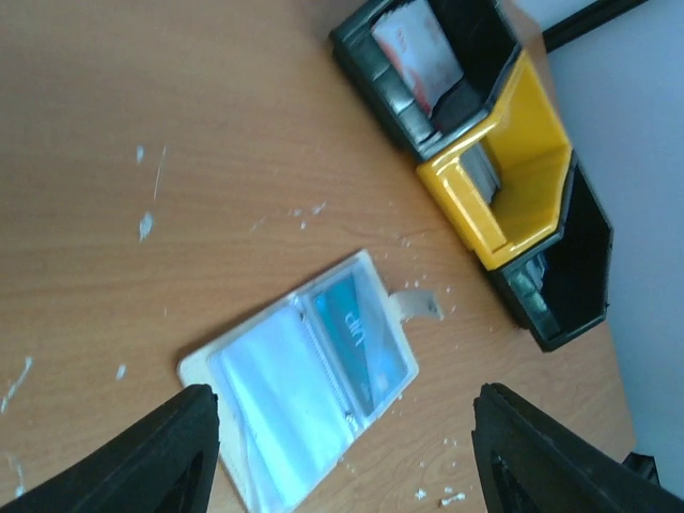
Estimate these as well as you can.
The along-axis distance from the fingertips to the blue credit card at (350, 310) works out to 6.6 inches.
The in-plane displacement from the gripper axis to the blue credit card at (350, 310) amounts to 0.2 inches right and 3.0 inches down.
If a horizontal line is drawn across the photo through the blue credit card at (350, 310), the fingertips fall below it.
